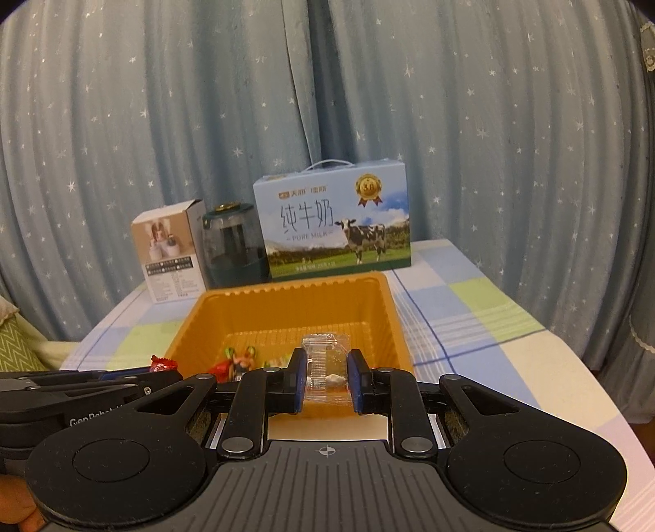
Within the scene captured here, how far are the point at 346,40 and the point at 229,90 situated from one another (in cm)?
32.7

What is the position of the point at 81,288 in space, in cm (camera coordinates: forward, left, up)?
(84.2, 88.7, -1.9)

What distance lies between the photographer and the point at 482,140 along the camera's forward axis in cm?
64.9

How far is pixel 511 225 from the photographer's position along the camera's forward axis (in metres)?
0.758

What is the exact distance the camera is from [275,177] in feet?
1.766

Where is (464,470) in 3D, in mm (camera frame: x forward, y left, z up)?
(46, -26, -36)

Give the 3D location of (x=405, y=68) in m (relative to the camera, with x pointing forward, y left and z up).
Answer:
(0.585, -0.187, 0.516)

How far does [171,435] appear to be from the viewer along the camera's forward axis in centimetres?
5.5

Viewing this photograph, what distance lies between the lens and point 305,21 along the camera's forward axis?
49.3cm

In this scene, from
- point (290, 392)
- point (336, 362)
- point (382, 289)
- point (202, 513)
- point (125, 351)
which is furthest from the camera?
point (125, 351)

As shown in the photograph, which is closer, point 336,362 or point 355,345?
point 336,362

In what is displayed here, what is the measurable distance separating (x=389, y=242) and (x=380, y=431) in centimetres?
37.2

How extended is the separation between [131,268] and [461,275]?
0.899 m

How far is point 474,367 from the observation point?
32.7 cm

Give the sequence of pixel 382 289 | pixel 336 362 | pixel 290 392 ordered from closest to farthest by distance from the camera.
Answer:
pixel 290 392 < pixel 336 362 < pixel 382 289

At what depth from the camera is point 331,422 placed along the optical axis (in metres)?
0.295

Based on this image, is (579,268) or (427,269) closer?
(427,269)

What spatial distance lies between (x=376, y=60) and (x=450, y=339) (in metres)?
0.637

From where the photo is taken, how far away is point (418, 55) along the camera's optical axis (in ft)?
1.852

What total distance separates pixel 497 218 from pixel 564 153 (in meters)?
0.367

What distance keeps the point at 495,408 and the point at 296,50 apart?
711 millimetres

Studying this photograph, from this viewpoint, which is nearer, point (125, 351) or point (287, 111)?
point (125, 351)

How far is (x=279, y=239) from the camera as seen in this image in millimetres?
553
